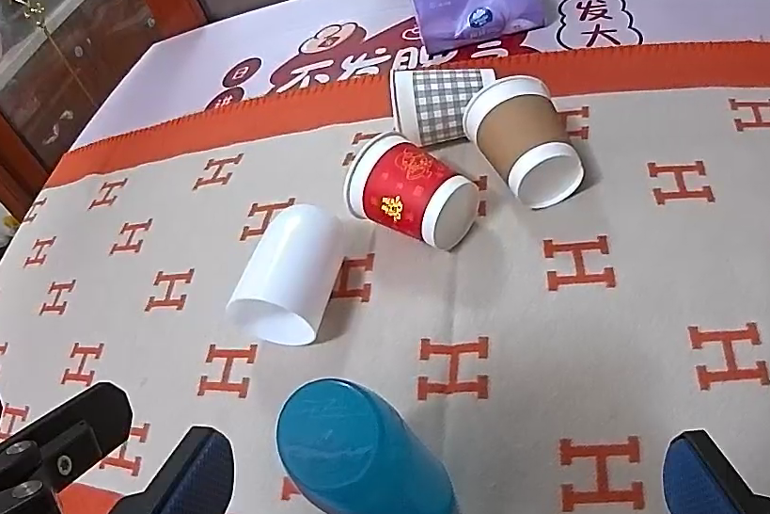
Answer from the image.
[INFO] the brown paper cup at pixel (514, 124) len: 4in.
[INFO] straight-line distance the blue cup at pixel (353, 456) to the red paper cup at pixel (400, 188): 9in.
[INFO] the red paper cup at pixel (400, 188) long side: 4in.
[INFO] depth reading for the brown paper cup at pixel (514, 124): 17in.
